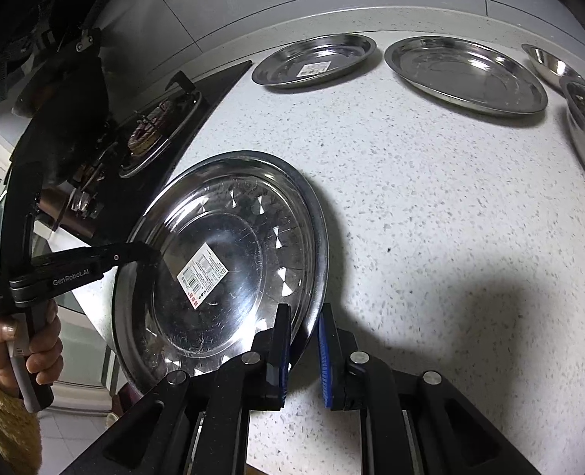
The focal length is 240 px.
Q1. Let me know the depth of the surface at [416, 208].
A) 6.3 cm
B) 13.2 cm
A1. B)

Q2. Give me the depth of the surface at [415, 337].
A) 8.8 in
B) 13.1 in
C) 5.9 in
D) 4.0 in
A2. D)

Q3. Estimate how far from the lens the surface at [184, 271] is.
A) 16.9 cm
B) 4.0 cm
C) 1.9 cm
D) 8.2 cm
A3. A)

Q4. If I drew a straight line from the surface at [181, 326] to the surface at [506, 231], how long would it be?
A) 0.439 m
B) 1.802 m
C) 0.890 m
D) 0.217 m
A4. D)

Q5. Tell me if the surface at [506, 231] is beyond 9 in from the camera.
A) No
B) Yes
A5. A)

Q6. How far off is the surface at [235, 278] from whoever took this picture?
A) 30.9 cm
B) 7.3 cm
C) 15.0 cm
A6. C)

